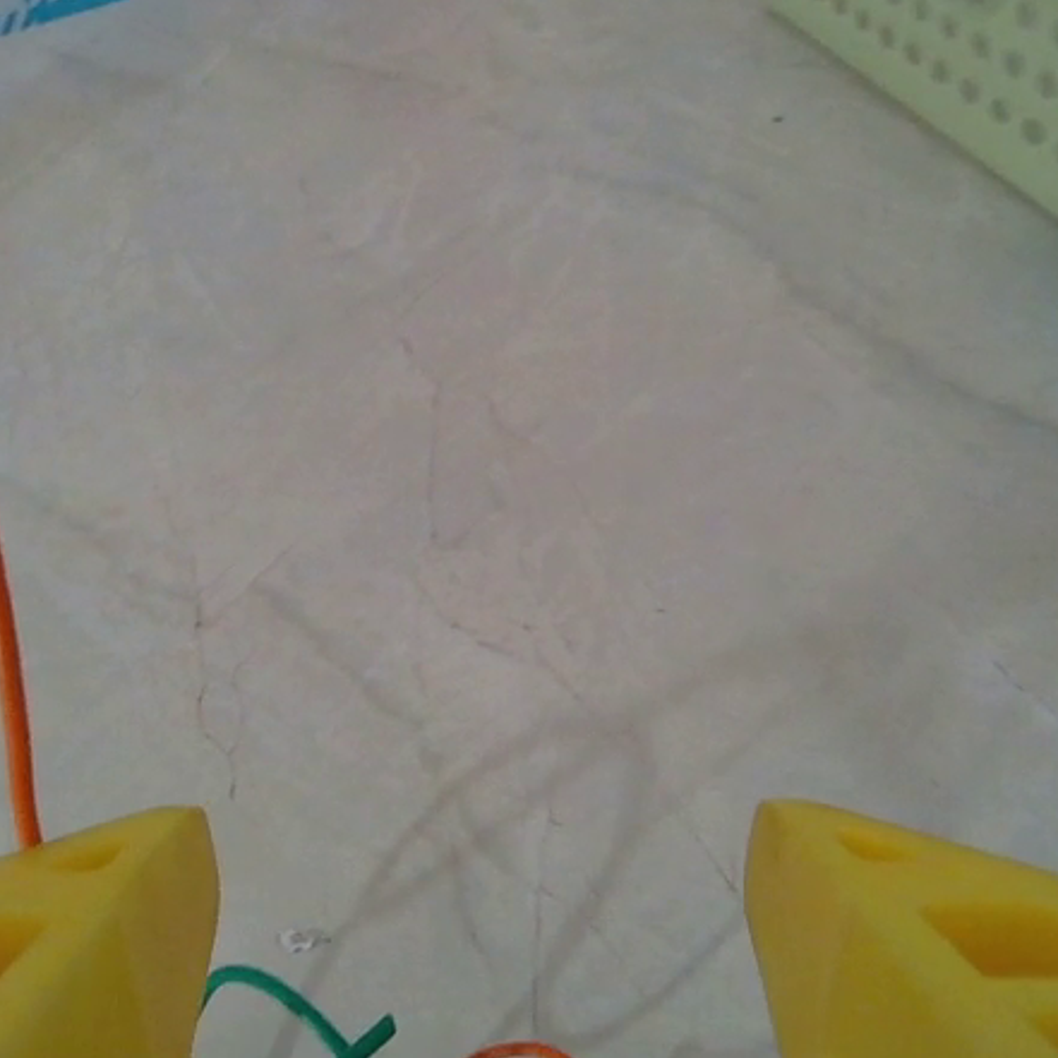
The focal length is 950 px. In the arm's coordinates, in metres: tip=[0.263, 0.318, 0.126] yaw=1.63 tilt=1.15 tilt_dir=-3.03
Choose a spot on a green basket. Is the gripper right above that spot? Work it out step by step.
Green basket: pixel (1016, 41)
Where the gripper would land: (544, 1054)
Error right in the picture ≈ 0.158 m
Error up in the picture ≈ 0.249 m
Picture right, in the arm's axes = (cos(yaw), sin(yaw)) = (cos(1.63), sin(1.63)) = (-0.059, 0.998)
Picture up, in the arm's axes = (-sin(yaw), cos(yaw)) = (-0.998, -0.059)
Move = error right × picture right + error up × picture up = 0.158 × (-0.059, 0.998) + 0.249 × (-0.998, -0.059) = (-0.258, 0.143) m
New position = tip + move = (0.263, 0.318) + (-0.258, 0.143) = (0.005, 0.461) m
Length of the move = √((-0.258)² + 0.143²) = 0.295 m
Lined up (within 0.02 m)? 0.295 ≥ 0.02, so no
